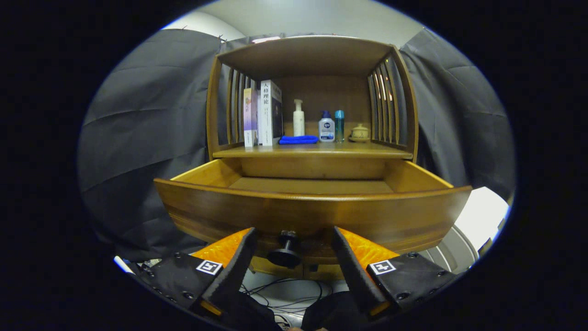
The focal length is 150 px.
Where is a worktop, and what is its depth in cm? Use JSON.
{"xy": [317, 150], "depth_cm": 35.2}
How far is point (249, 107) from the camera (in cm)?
44.2
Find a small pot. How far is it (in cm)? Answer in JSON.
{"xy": [359, 133], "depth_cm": 52.1}
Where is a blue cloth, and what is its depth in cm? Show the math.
Location: (298, 139)
Edge pixels: (279, 140), (318, 139)
Span in pixels = √((318 − 279)² + (140 − 139)²) = 39 px
Physical span ≈ 13.0 cm
Depth = focal length × physical span / span in pixels = 150 × 13.0 / 39 = 50.0 cm
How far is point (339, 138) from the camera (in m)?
0.543
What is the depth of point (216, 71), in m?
0.304
